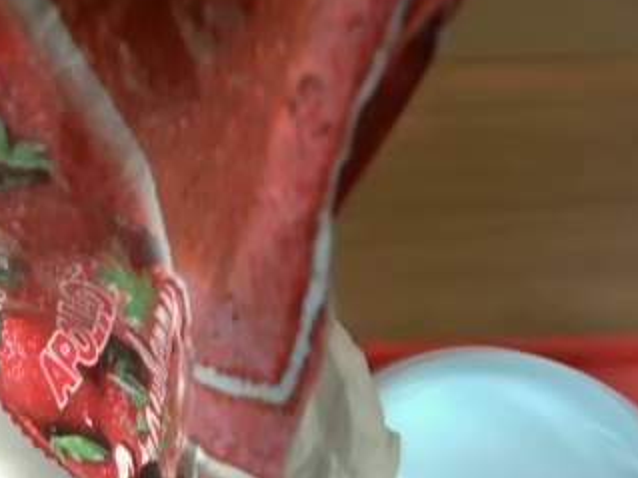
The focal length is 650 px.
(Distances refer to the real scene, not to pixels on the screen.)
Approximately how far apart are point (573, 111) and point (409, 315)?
0.158 metres

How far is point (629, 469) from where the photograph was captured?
0.321 metres

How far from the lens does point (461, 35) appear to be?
1.277 ft

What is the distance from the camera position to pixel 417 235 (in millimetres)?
364

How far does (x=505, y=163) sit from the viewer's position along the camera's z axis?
0.386 metres

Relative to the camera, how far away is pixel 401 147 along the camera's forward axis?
1.251ft

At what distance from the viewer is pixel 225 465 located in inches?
2.96

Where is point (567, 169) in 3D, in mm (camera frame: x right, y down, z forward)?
(134, -38, 390)

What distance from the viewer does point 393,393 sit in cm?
31.9

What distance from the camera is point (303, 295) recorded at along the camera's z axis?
0.075m

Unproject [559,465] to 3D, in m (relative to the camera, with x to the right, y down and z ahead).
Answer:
(0.111, 0.107, 0.326)

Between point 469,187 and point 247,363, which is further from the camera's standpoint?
point 469,187

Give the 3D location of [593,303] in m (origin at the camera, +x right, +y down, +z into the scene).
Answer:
(0.138, 0.034, 0.363)

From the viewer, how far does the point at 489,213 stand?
374 millimetres

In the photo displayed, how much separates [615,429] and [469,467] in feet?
0.220

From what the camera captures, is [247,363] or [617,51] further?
[617,51]

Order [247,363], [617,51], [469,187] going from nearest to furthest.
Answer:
1. [247,363]
2. [469,187]
3. [617,51]

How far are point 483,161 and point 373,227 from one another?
7.5 centimetres

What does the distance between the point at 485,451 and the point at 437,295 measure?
0.262 ft

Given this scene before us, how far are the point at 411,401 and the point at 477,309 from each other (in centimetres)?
6.3

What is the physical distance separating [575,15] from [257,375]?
1.219ft

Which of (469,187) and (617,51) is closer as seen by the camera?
(469,187)

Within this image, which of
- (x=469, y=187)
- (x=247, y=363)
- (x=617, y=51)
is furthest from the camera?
(x=617, y=51)
